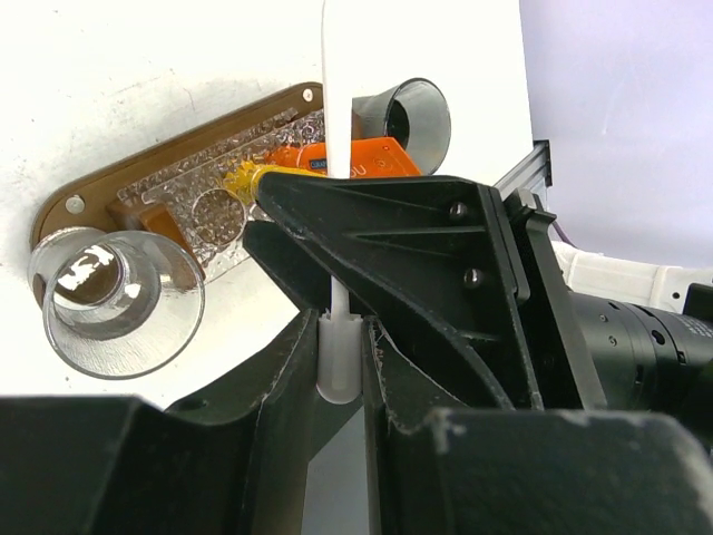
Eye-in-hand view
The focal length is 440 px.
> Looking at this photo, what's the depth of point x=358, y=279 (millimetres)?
141
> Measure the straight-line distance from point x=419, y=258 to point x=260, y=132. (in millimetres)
271
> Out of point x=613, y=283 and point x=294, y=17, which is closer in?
point x=294, y=17
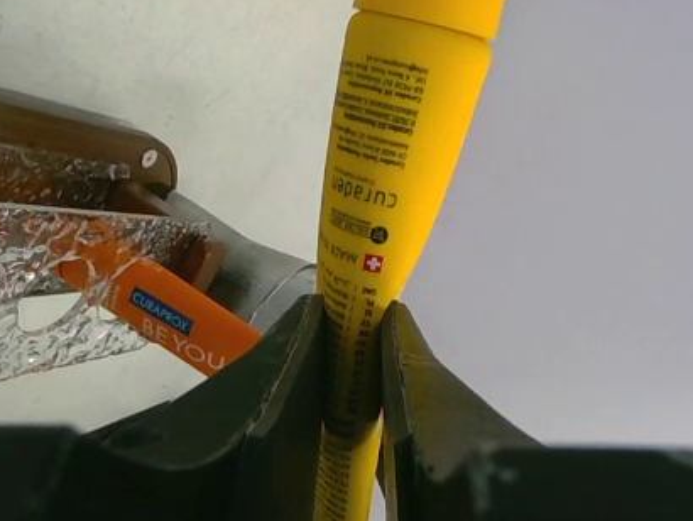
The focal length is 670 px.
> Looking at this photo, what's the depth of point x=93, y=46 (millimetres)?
335
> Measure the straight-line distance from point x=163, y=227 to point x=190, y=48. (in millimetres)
144
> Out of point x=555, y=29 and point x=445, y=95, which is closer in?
point x=445, y=95
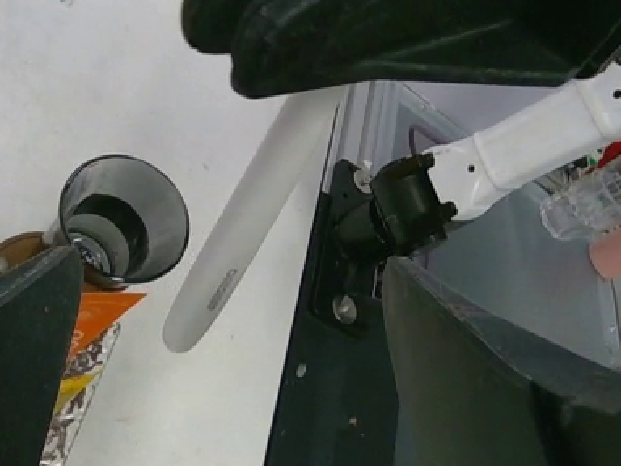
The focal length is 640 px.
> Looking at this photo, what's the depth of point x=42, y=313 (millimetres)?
121
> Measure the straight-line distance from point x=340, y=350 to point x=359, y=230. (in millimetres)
118
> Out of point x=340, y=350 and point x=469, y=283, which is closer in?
point x=340, y=350
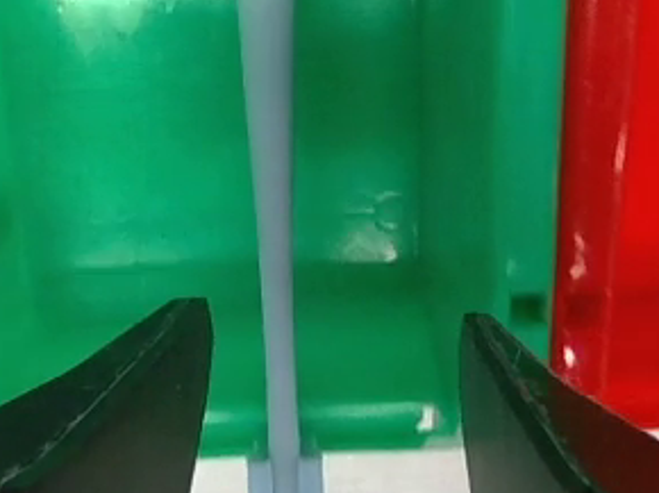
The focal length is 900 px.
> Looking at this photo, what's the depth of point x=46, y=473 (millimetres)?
81
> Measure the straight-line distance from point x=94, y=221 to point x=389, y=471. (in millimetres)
106
